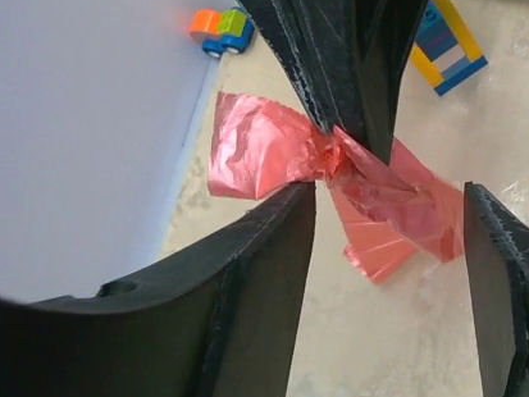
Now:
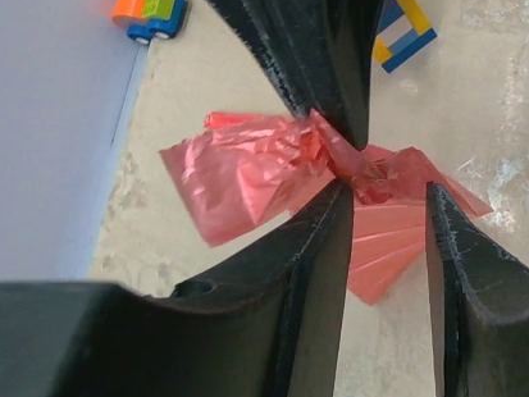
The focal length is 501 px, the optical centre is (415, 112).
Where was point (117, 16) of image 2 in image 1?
[194, 31]
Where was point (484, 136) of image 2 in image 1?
out of view
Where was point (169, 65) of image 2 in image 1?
[237, 78]
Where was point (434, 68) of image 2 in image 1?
[484, 94]
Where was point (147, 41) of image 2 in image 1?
[219, 55]
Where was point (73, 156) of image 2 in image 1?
[149, 157]
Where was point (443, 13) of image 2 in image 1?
[495, 42]
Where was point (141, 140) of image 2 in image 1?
[209, 145]
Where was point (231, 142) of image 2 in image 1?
moved
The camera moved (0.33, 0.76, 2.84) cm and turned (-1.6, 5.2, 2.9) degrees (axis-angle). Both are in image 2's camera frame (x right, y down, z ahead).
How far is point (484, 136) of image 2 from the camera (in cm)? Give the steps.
Match in image 1: out of view, so can't triangulate
Depth by eye ≈ 46.7 cm
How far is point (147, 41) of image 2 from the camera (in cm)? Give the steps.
Match in image 1: (219, 55)
Lens distortion: small
Without the rotation = (219, 55) rotated by (1.6, -5.2, -2.9) degrees = (161, 50)
Shift in x = 161 - 147 = 14 px
Pixels from centre = 161 - 415 = -254 px
Depth = (focal length × move right - pixels from centre × move ahead) / shift = (501 × 0.33 - (-254) × 2.84) / 14 = (165.33 - (-721.36)) / 14 = 886.69 / 14 = 63.3 cm
